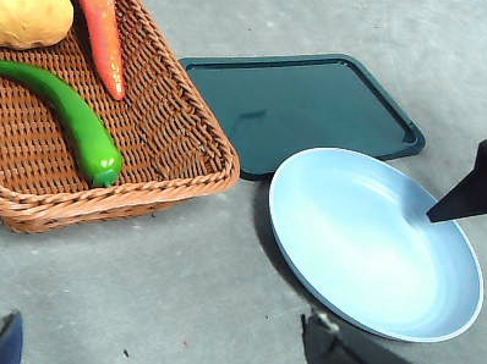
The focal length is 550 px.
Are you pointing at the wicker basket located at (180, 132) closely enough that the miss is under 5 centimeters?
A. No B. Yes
B
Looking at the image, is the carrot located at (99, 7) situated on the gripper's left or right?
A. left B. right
A
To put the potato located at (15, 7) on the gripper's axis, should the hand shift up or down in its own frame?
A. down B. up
B
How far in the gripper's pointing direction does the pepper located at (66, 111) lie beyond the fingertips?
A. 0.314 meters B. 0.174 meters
A
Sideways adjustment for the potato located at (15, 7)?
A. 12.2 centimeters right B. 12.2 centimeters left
B
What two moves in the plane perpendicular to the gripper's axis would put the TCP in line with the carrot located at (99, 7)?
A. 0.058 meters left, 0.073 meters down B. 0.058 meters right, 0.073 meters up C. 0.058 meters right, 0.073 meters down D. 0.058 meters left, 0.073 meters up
D
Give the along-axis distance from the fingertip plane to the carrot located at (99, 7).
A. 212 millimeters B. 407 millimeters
B
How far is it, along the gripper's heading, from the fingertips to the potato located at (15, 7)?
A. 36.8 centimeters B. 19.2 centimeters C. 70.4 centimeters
A
